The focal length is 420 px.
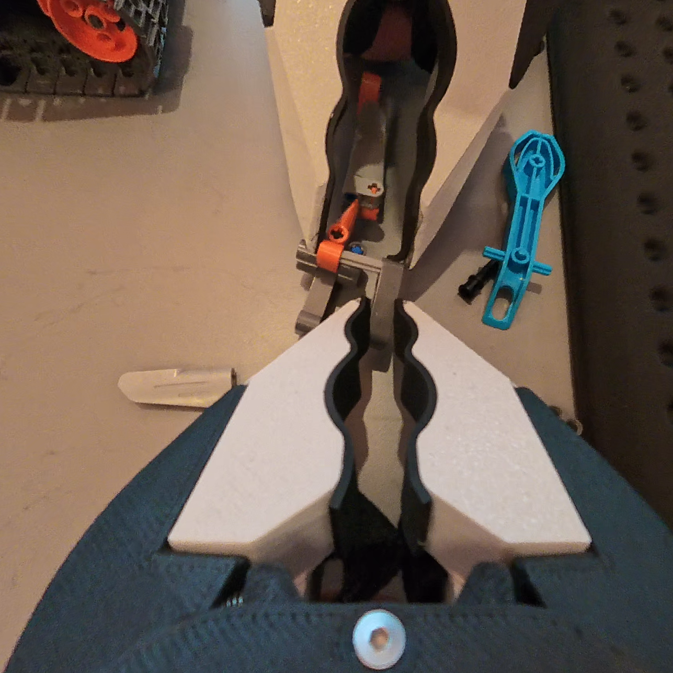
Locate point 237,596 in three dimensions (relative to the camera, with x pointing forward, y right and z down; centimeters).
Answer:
(6.1, -1.4, 3.7)

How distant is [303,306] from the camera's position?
172 mm

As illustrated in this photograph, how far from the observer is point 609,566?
5.5 cm

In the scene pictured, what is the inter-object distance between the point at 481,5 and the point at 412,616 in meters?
0.152

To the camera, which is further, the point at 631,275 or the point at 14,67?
the point at 14,67

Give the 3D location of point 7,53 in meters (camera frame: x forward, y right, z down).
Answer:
(0.205, -0.140, -0.122)

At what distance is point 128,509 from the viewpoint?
72mm

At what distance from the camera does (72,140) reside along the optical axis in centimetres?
20.0

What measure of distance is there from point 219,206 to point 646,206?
0.180 metres

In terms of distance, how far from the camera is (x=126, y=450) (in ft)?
0.513

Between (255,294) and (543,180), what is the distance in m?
0.138

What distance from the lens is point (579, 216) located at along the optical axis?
0.555ft

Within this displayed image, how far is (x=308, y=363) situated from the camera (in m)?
0.103

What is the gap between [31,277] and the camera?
17.9 cm

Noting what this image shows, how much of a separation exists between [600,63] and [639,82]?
20 millimetres

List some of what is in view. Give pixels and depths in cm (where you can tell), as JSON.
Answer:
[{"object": "thin grey beam", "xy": [384, 299]}, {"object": "table", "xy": [71, 280], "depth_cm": 17.8}]

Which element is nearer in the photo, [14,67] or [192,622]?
[192,622]
